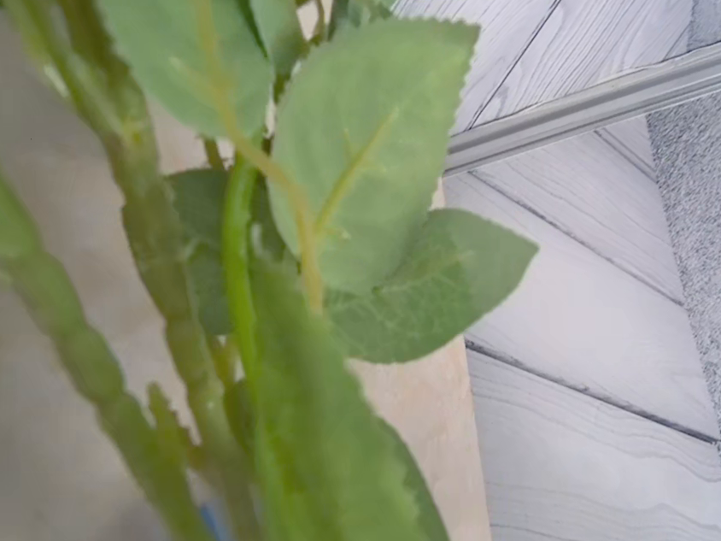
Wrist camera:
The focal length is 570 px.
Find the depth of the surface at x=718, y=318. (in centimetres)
54.1 cm
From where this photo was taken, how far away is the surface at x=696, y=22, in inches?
21.0 in
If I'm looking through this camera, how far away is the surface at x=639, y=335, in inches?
21.7 in
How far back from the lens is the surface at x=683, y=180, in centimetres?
57.5 cm
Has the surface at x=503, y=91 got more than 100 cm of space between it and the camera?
no
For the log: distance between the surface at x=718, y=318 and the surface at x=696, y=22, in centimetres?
25.4 cm
